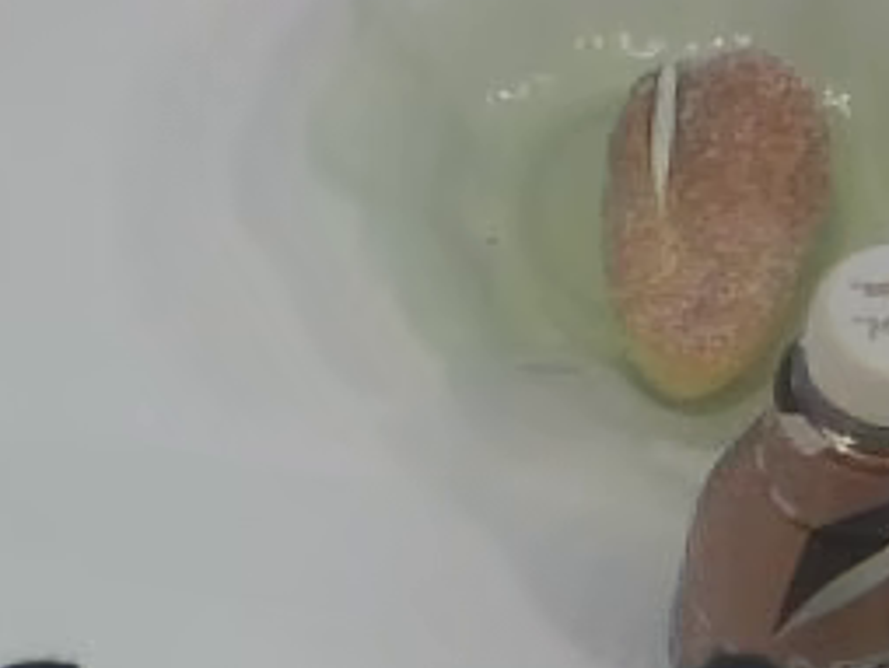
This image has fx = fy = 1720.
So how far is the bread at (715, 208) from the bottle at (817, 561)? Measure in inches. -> 5.2 inches
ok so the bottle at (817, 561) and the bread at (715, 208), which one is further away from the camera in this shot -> the bread
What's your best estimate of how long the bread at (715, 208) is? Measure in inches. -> 3.8 inches
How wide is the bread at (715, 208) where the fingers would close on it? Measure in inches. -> 2.2 inches
